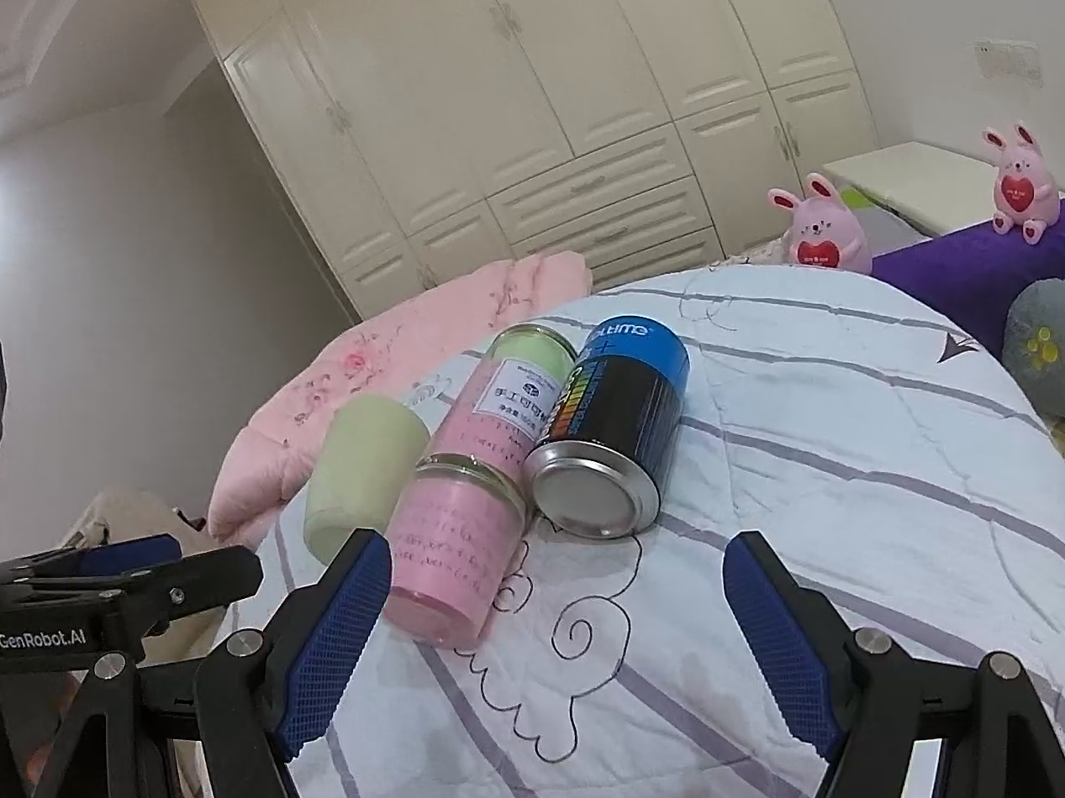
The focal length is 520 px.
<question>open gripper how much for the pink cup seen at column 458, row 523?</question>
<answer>0.057 meters</answer>
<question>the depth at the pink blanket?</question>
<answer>1.283 meters</answer>
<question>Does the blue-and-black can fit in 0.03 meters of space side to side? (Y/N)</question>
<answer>N</answer>
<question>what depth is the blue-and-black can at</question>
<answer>0.212 meters</answer>
